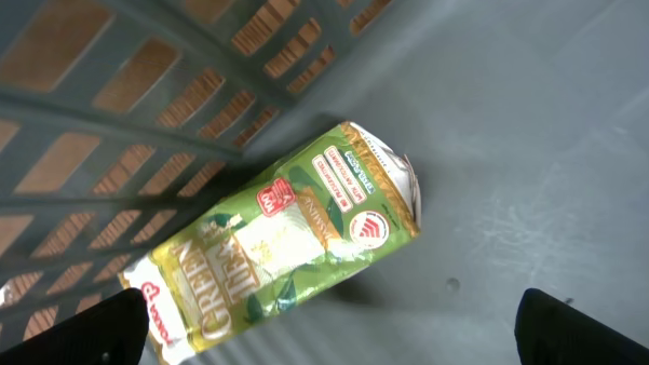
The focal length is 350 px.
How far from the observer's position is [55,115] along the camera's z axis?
8.9cm

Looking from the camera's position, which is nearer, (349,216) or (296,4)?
(296,4)

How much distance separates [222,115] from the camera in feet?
0.449

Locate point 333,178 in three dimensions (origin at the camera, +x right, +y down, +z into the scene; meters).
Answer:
(0.003, -0.001, 0.138)

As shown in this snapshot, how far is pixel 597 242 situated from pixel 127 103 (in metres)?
0.192

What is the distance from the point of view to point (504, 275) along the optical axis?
162 millimetres

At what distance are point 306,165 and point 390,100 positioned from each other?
60 millimetres

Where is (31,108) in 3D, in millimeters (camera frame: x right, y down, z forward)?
(-70, -18, 84)

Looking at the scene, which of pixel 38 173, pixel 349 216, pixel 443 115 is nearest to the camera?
pixel 38 173

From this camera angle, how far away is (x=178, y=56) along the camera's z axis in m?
0.100

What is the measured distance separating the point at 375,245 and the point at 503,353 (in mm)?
90

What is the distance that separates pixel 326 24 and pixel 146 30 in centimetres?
7.0

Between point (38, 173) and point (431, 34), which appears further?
point (431, 34)

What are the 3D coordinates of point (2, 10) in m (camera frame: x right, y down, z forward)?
(-0.060, -0.032, 0.065)

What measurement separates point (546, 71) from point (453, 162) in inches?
2.23

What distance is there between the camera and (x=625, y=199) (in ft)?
0.492

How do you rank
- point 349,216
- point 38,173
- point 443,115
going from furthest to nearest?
point 443,115 → point 349,216 → point 38,173

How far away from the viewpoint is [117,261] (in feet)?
0.577

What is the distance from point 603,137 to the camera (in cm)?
15.1

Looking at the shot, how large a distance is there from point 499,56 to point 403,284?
116 millimetres

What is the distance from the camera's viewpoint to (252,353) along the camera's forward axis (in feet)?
0.632

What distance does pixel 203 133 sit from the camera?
13.8cm

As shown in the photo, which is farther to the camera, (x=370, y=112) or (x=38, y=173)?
(x=370, y=112)
